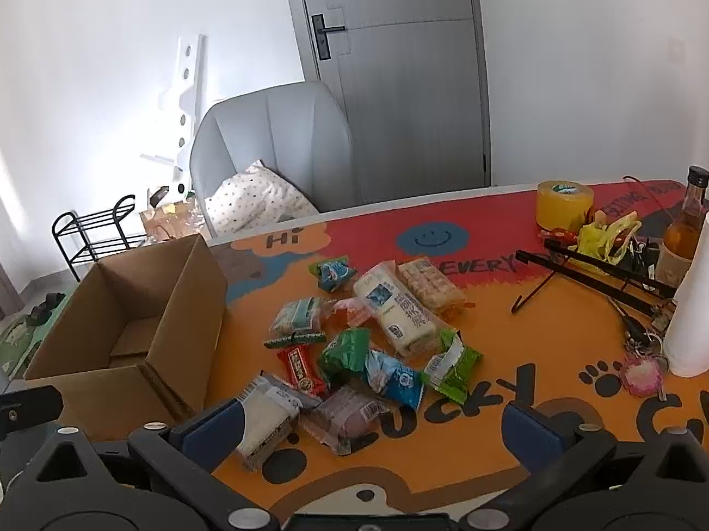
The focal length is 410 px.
- length estimate for the blue packet near (389, 379): 5 cm
- depth to the green snack packet near (447, 372): 32 cm
- the blue packet near (389, 379) real width: 3 cm
- the blue packet near (389, 379) depth: 32 cm
- the cardboard box near (129, 349)–the blue packet near (389, 379) distance: 32 cm
